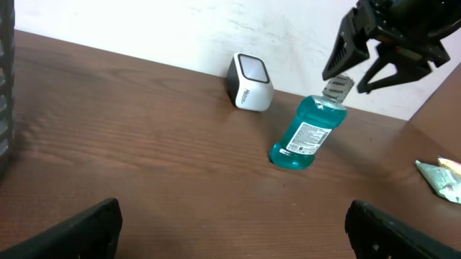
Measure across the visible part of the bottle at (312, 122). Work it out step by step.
Physical size ≈ 17.3 cm
Edge pixels: (281, 166), (347, 76)
Apparent size = √((347 − 281)² + (166 − 76)²) = 112 px
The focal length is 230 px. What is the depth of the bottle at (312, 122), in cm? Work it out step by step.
Depth = focal length × physical size ÷ apparent size = 230 × 17.3 ÷ 112 = 35.5 cm
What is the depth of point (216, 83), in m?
0.574
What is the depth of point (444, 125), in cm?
81.3
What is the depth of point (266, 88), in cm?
49.9
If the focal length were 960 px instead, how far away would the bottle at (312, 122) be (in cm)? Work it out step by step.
Depth = focal length × physical size ÷ apparent size = 960 × 17.3 ÷ 112 = 148.3 cm
